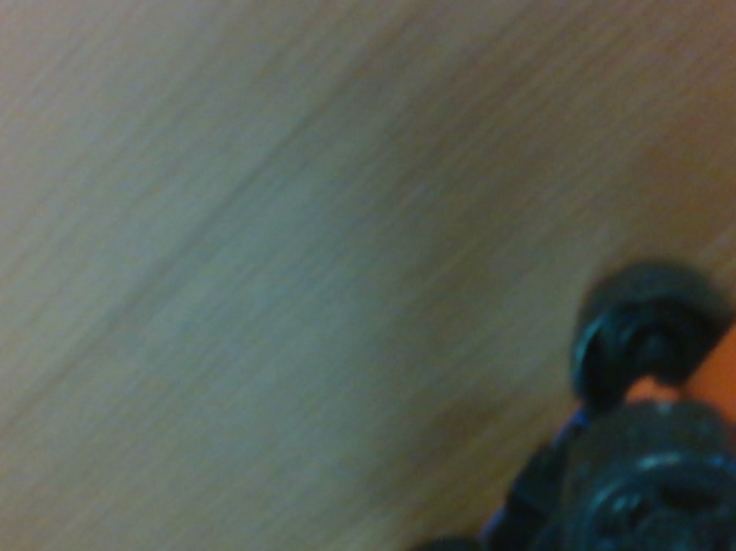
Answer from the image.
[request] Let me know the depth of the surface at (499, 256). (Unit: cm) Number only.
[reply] 12.9
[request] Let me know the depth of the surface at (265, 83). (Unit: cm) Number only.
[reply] 12.7
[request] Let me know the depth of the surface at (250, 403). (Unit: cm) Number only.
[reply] 13.8
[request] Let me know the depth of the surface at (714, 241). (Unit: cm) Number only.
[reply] 12.5
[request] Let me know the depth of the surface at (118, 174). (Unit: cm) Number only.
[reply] 13.2
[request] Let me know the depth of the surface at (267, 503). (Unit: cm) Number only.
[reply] 14.1
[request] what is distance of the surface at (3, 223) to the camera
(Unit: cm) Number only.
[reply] 13.5
